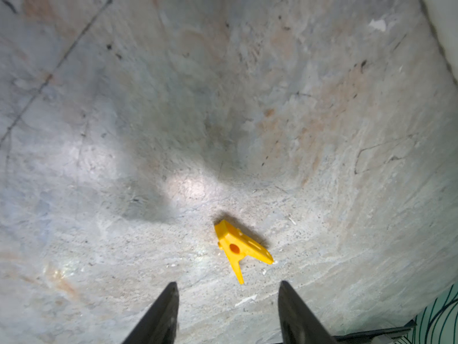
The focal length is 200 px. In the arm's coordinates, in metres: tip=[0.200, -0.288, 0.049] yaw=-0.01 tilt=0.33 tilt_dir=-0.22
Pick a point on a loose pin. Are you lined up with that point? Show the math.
Loose pin: at (239, 250)
Going straight down, the gripper lands at: (208, 227)
Error right in the picture: about 0.018 m
Error up in the picture: about -0.016 m
Picture right, in the arm's axes = (cos(yaw), sin(yaw)) = (cos(-0.01), sin(-0.01)) = (1.000, -0.010)
Picture up, in the arm's axes = (-sin(yaw), cos(yaw)) = (0.010, 1.000)
Move = error right * picture right + error up * picture up = 0.018 * (1.000, -0.010) + (-0.016) * (0.010, 1.000) = (0.018, -0.016) m
New position = tip + move = (0.200, -0.288) + (0.018, -0.016) = (0.218, -0.304) m
Distance to move = sqrt(0.018^2 + (-0.016)^2) = 0.024 m
Lined up (within 0.02 m)? 0.024 >= 0.02, so no
